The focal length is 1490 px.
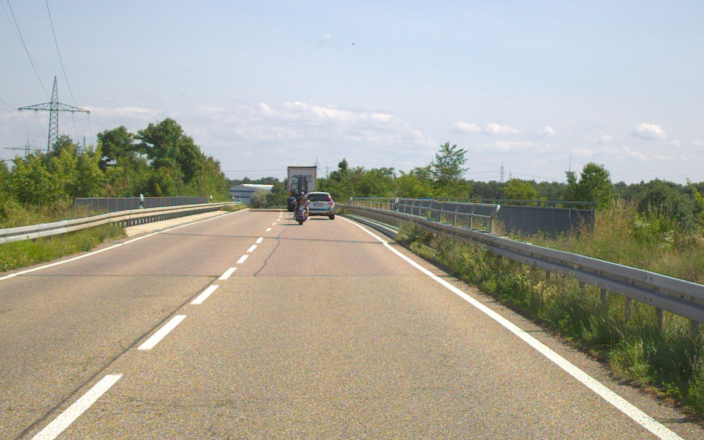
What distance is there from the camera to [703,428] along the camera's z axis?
31.6 feet

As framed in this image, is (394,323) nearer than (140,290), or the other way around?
(394,323)

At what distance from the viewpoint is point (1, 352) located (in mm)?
14335

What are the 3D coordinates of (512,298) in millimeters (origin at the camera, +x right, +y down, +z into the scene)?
(2206, 1070, 20453)

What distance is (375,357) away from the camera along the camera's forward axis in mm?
13966

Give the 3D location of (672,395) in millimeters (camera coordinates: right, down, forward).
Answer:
(2339, 1276, 10848)

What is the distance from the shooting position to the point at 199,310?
19401 millimetres

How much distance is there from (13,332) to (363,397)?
20.0 ft

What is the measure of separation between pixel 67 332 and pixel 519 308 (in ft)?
20.2

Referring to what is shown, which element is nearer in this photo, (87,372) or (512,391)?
(512,391)

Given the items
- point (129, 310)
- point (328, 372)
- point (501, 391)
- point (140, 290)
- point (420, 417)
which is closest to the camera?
point (420, 417)

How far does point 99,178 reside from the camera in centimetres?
7821

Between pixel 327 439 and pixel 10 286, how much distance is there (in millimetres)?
15938

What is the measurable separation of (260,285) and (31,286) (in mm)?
3756

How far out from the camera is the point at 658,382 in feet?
37.4

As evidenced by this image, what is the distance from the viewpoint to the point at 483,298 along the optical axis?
2154cm

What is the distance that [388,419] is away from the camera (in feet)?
32.8

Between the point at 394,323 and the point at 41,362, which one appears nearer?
the point at 41,362

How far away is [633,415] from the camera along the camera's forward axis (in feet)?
33.7

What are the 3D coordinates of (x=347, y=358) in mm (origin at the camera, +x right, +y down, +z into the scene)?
(-40, 1272, 13710)

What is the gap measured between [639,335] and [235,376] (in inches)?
145

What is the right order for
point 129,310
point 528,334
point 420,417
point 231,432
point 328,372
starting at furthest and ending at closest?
point 129,310
point 528,334
point 328,372
point 420,417
point 231,432

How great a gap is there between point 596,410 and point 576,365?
2591 millimetres
